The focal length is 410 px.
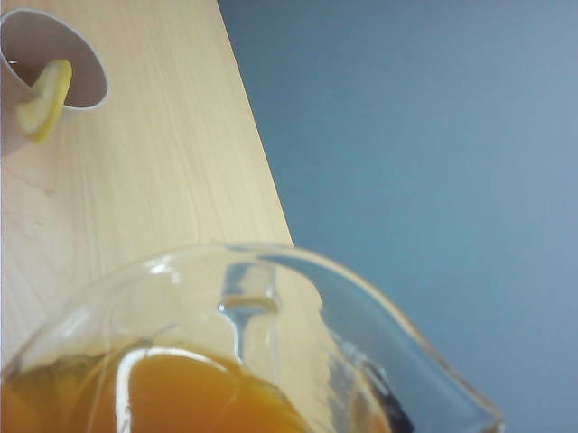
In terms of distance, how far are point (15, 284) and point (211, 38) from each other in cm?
52.4

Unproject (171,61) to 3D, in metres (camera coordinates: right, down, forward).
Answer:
(-0.165, -0.207, 0.555)

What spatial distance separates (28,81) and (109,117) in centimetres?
12.3

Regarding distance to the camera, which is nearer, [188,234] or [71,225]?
[71,225]

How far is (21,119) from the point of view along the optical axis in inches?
9.83

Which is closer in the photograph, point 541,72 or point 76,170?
point 76,170

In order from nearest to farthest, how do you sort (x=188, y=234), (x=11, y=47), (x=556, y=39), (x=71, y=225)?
(x=11, y=47)
(x=71, y=225)
(x=188, y=234)
(x=556, y=39)

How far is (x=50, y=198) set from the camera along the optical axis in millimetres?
334

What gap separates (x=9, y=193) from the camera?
0.31 meters

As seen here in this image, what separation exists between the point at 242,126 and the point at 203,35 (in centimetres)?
15.9

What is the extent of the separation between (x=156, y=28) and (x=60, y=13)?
0.15 metres

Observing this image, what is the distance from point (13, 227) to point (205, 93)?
0.36 m

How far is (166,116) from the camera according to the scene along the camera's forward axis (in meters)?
0.50

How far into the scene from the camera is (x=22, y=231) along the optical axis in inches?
12.05

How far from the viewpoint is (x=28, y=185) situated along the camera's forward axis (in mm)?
323

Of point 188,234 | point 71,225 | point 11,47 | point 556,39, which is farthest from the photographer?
point 556,39

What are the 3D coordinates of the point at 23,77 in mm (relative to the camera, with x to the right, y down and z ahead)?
(-198, -101, 301)

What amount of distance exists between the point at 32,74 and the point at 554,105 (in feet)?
2.49

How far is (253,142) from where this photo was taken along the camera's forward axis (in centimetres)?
66.8

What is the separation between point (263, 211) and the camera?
0.61 m

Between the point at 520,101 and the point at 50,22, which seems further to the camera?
the point at 520,101

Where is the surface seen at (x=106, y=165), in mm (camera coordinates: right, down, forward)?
(-180, -48, 395)

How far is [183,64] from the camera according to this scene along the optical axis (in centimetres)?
57.8
